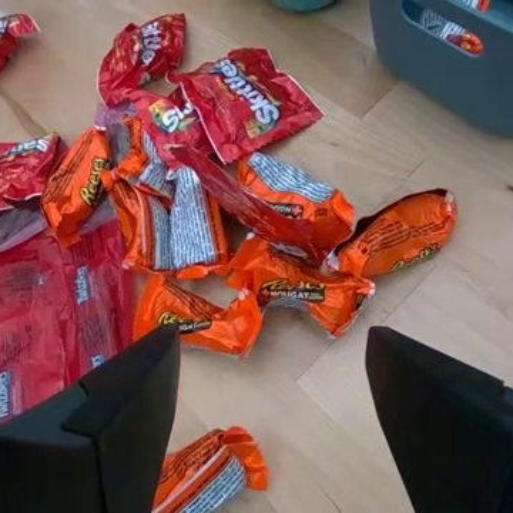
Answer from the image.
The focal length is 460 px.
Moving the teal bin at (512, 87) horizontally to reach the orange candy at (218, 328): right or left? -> left
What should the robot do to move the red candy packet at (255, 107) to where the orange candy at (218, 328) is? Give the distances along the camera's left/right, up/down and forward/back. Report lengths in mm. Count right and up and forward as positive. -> (-21, -125, -61)
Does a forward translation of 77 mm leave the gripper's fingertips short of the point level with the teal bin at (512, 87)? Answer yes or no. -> yes
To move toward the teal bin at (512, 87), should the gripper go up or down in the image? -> up
